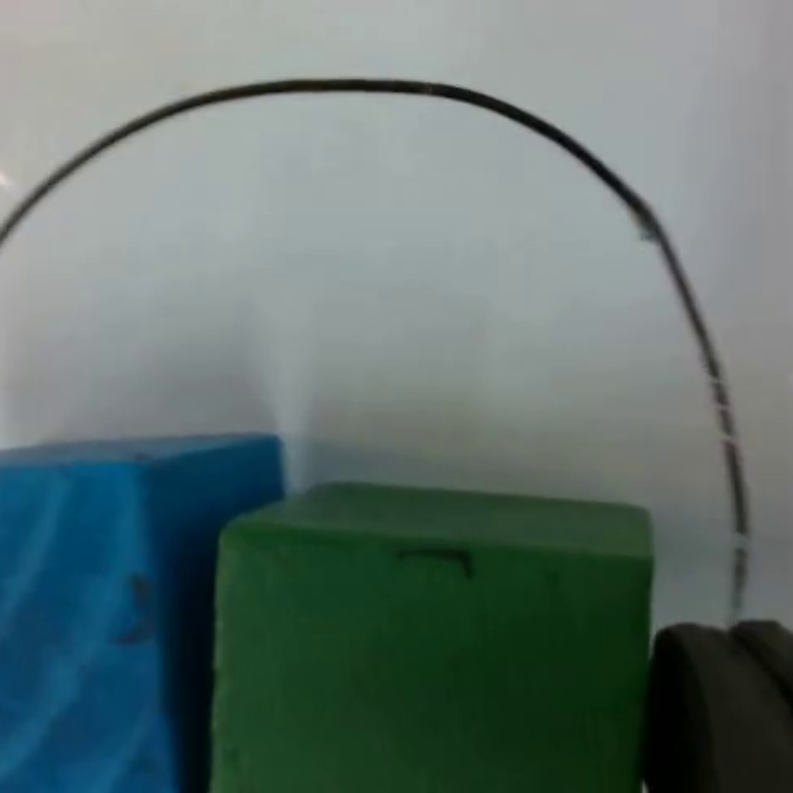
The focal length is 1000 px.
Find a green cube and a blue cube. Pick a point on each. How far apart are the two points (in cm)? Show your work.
Green cube: at (422, 640), depth ≈ 10.4 cm
Blue cube: at (25, 593), depth ≈ 12.4 cm
Offset in the image plane ≈ 4.7 cm
Depth offset = 12.4 − 10.4 = 2.0 cm
Distance = √(offset in the image plane² + depth offset²) = √(4.7² + 2.0²) = 5.1 cm
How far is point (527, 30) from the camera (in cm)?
15.5
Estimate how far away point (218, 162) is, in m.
0.171
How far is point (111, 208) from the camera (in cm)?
17.7
